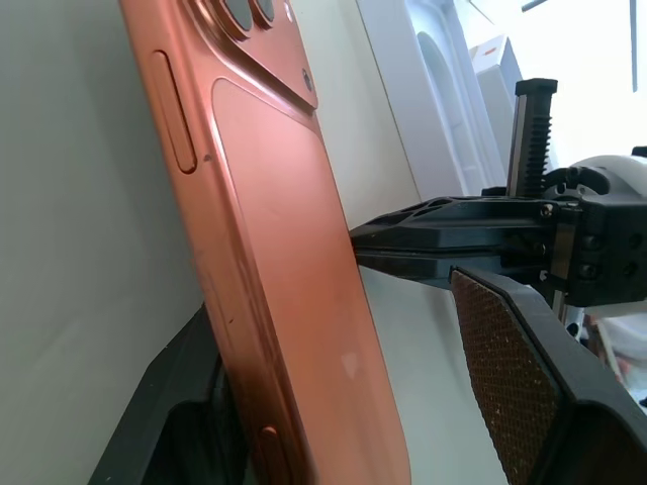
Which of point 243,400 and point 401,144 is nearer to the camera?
point 243,400

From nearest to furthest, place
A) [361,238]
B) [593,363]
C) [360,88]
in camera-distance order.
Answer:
1. [593,363]
2. [361,238]
3. [360,88]

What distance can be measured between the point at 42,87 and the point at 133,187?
25 millimetres

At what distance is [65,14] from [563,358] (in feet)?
0.376

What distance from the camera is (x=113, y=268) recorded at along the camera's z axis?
0.262 feet

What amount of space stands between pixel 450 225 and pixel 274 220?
3.11 inches

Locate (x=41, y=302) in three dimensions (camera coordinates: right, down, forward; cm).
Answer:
(-5.0, 1.0, 7.0)

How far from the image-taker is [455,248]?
0.135 m

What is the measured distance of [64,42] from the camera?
0.267ft

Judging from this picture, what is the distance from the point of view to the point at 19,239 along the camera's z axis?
70mm

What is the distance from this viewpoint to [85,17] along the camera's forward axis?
0.281 ft

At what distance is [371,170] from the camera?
0.180 m

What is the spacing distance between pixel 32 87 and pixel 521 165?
160mm

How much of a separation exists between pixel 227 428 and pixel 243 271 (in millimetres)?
26

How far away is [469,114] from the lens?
26.8 centimetres

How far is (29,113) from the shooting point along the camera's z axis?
0.074 m

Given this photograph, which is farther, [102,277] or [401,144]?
[401,144]

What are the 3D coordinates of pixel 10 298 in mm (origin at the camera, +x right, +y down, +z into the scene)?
(-54, 9, 67)

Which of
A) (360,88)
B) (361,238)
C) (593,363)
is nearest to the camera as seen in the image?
(593,363)

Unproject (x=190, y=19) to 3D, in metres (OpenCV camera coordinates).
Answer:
(-0.022, -0.037, 0.064)

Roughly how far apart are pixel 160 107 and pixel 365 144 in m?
0.130

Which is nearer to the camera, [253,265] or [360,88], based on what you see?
[253,265]

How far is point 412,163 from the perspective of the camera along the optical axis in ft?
0.696
